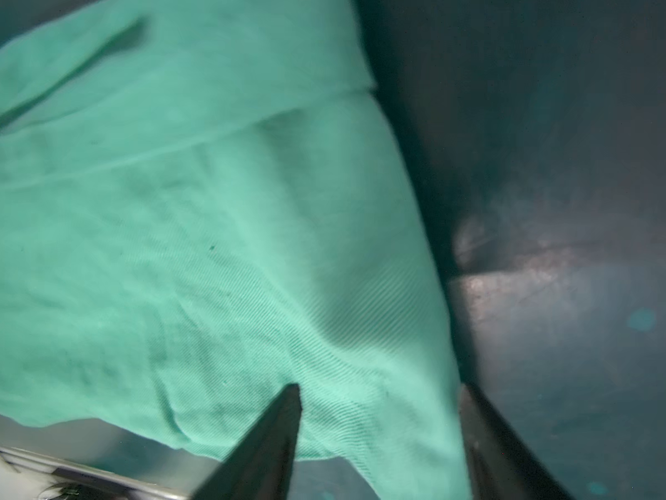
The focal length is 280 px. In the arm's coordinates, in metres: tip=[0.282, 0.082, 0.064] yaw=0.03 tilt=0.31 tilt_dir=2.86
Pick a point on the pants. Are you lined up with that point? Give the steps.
Pants: at (181, 216)
Spot straight below the gripper: (381, 369)
Error right in the picture ≈ -0.091 m
Error up in the picture ≈ 0.049 m
Picture right, in the arm's axes = (cos(yaw), sin(yaw)) = (cos(0.03), sin(0.03)) = (1.000, 0.030)
Picture up, in the arm's axes = (-sin(yaw), cos(yaw)) = (-0.030, 1.000)
Move = error right * picture right + error up * picture up = -0.091 * (1.000, 0.030) + 0.049 * (-0.030, 1.000) = (-0.092, 0.046) m
Target = tip + move = (0.282, 0.082) + (-0.092, 0.046) = (0.190, 0.128) m
Length of the move = sqrt((-0.092)^2 + 0.046^2) = 0.103 m
Lined up (within 0.02 m)? 0.103 >= 0.02, so no
